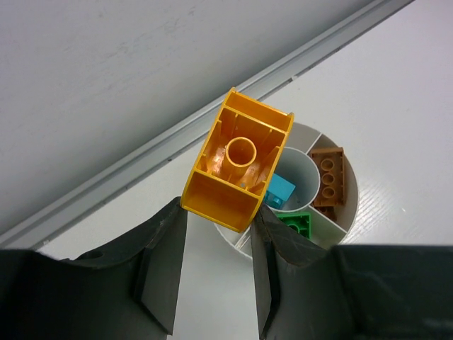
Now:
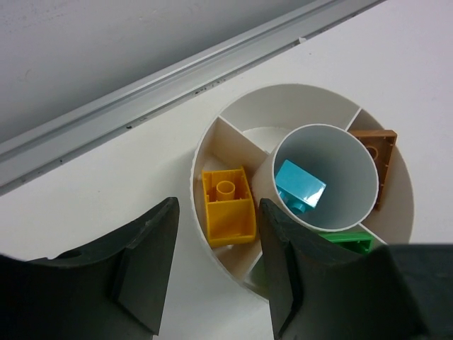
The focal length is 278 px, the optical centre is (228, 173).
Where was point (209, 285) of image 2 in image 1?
[231, 267]
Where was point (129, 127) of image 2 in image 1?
[170, 159]
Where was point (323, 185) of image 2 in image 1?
[294, 186]
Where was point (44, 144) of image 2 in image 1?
[115, 177]
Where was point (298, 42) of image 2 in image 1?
[291, 79]
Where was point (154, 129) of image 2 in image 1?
[187, 159]
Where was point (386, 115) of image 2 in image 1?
[366, 129]
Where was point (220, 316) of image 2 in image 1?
[241, 289]
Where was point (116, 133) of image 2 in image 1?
[161, 165]
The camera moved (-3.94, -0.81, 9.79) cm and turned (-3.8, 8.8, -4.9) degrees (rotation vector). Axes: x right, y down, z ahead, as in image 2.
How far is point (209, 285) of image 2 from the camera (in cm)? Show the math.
Match in image 1: (231, 267)
Lens distortion: small
Without the rotation = (231, 267) rotated by (3.8, -8.8, 4.9) degrees = (181, 246)
Parallax in y = 246 - 285 = -39 px
Pixels from centre = 246 - 173 = 73 px
Depth = (focal length × move down - pixels from centre × move ahead) / parallax = (278 × (-0.81) - 73 × 9.79) / (-39) = (-225.18 - 714.67) / (-39) = -939.85 / (-39) = 24.1 cm
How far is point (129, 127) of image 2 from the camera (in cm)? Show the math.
Match in image 1: (170, 159)
Lens distortion: small
Without the rotation = (170, 159) rotated by (3.8, -8.8, 4.9) degrees = (125, 132)
Parallax in y = 132 - 127 = 5 px, too small to triangulate
Depth by eye ≈ 28.9 cm
